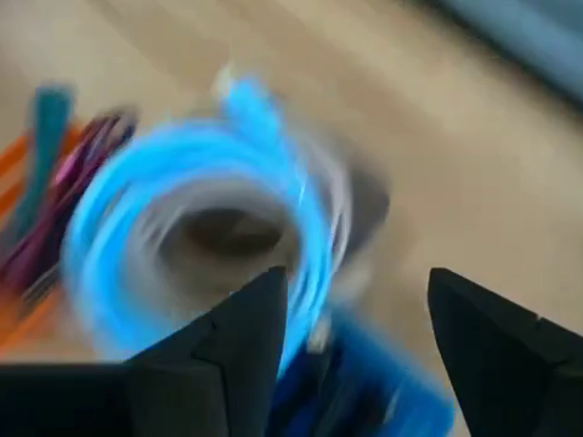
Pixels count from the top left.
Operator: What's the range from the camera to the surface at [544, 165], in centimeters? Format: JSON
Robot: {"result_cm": 36.0}
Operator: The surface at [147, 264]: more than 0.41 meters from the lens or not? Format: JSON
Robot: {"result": false}
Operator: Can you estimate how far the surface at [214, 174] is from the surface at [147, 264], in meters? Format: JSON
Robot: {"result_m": 0.059}
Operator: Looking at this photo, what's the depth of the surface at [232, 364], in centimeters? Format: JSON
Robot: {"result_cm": 6.3}
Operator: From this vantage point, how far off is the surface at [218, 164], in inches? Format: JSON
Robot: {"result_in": 8.0}
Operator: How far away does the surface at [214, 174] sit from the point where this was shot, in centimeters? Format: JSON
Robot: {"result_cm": 20.8}
